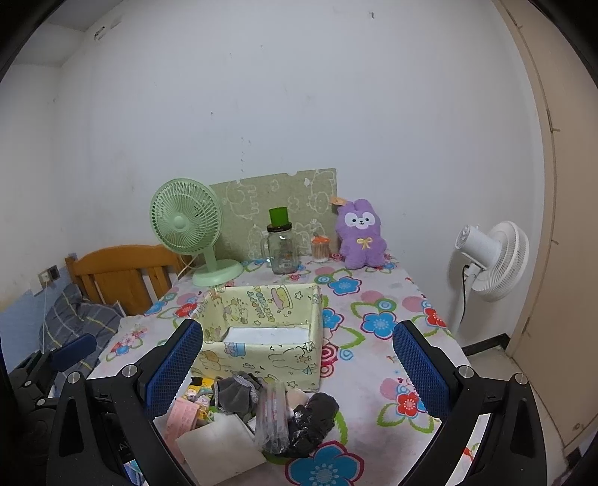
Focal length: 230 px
Q: What's the range from the camera to the purple plush toy at (358, 223)? Reply in plain English.
A: Estimated at 646 mm.
Q: Camera distance of the floral sheet at (383, 429)? Reply in plain English.
A: I'd estimate 207 mm.
Q: Quick one: depth of the white fan at (495, 247)? Reply in plain English.
A: 544 mm, roughly.
Q: Please estimate how far the white fan at (495, 247) lies from the purple plush toy at (358, 223). Reply in plain English.
A: They're about 485 mm apart.
